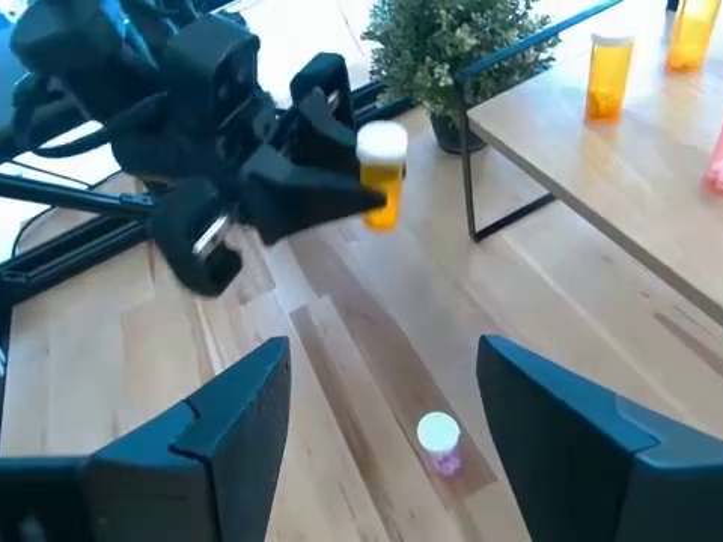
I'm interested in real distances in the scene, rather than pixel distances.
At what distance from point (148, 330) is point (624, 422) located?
52.7 centimetres

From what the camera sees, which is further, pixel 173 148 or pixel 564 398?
pixel 173 148

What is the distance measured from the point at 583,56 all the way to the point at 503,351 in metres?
0.39

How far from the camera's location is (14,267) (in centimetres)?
60.8

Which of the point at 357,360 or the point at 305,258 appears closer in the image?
the point at 357,360

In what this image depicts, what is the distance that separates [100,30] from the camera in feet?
0.84

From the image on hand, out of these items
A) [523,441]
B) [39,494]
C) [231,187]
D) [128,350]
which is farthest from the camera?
[128,350]

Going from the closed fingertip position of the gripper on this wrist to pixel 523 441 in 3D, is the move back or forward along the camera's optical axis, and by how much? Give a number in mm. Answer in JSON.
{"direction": "back", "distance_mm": 23}

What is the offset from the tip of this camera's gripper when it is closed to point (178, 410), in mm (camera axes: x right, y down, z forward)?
(-33, 1, -40)

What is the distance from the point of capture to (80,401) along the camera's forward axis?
479 millimetres

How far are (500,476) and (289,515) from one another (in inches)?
6.29

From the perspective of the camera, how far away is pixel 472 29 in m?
0.42

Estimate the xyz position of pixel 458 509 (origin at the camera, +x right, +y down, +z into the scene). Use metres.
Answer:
(0.069, 0.169, 0.346)

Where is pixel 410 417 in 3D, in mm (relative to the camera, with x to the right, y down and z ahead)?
(39, 118, 395)

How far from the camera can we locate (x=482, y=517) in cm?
33.9

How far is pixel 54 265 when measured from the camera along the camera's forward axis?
604 mm

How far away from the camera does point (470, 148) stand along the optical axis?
22.49 inches

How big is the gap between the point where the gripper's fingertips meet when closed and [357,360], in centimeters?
33.5

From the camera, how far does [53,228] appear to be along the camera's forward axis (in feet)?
2.18

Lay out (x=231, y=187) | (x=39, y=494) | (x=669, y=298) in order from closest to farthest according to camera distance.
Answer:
1. (x=39, y=494)
2. (x=231, y=187)
3. (x=669, y=298)

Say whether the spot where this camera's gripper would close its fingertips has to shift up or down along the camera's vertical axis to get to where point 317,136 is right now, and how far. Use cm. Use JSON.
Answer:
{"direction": "up", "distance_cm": 10.0}

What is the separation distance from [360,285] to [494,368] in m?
0.40

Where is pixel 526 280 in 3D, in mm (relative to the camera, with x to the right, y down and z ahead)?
(151, 9, 452)

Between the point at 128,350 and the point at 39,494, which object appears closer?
the point at 39,494

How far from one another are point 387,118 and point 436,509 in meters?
0.49

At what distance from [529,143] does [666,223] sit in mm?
106

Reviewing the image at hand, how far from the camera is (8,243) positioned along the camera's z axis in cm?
65.8
